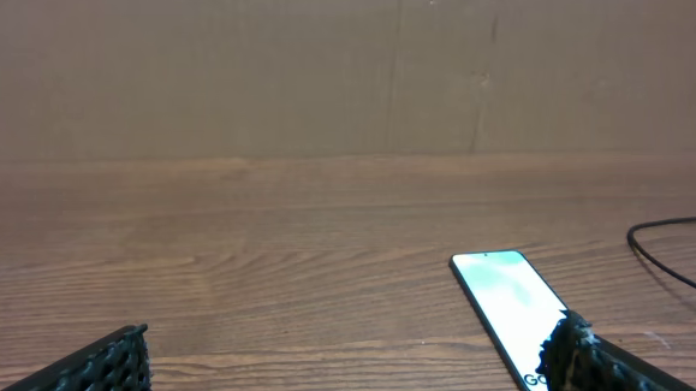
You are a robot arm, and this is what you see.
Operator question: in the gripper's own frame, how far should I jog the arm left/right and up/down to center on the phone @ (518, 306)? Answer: Right: 15.5 centimeters, down: 14.7 centimeters.
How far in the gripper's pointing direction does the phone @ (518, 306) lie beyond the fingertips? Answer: 18.9 centimeters.
